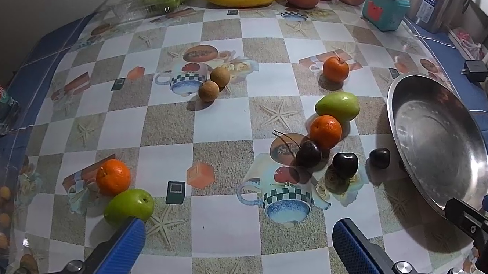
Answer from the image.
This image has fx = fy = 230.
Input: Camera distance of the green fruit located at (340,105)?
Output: 23 centimetres
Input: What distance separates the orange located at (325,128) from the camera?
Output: 22 centimetres
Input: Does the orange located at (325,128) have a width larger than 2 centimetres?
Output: yep
